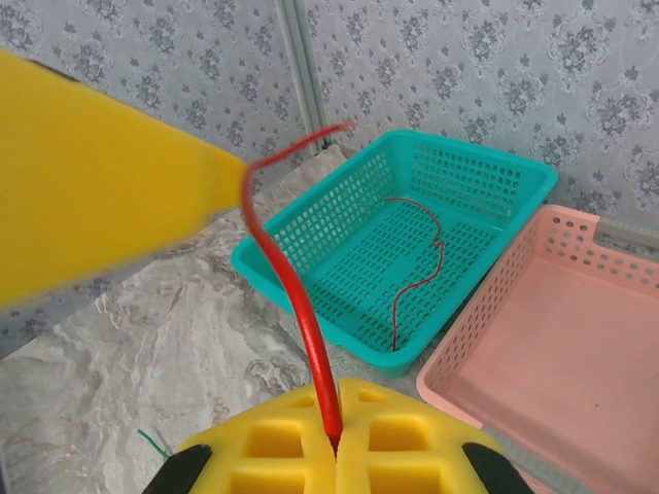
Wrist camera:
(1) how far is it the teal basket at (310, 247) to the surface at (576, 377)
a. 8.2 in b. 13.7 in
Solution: b
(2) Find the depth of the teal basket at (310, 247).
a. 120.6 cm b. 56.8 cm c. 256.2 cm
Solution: b
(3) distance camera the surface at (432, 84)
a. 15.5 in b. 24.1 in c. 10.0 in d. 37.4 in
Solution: b
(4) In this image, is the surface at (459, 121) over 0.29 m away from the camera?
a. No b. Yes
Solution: b
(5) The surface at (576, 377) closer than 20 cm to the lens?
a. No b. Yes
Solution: a
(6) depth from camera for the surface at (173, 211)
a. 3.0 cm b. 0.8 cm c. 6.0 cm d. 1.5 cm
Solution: c
